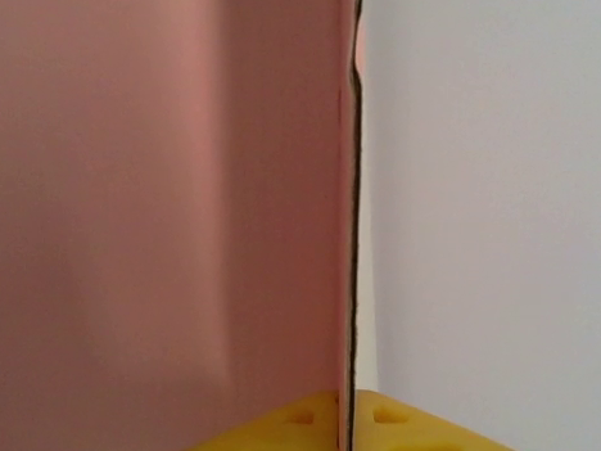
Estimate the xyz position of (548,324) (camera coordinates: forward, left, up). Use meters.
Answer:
(0.461, -0.237, -0.094)

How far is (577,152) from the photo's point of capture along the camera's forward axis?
408 millimetres

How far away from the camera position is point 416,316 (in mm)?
518

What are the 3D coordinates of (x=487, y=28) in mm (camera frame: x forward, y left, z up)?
(410, -158, 166)

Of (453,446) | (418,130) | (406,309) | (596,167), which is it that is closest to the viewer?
(453,446)

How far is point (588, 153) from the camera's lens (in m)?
0.404

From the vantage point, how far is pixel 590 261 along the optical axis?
428 millimetres

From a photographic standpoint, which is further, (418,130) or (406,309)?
(406,309)

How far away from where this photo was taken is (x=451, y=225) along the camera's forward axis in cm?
47.4

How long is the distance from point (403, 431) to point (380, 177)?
1.393 ft

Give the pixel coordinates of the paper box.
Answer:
(117, 171)

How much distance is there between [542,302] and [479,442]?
44.0cm

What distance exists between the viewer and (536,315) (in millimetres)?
464

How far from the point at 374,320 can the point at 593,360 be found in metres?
0.212

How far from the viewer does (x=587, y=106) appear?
1.293 ft

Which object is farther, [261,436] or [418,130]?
[418,130]

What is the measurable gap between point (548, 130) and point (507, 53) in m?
0.074

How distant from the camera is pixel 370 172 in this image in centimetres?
49.0
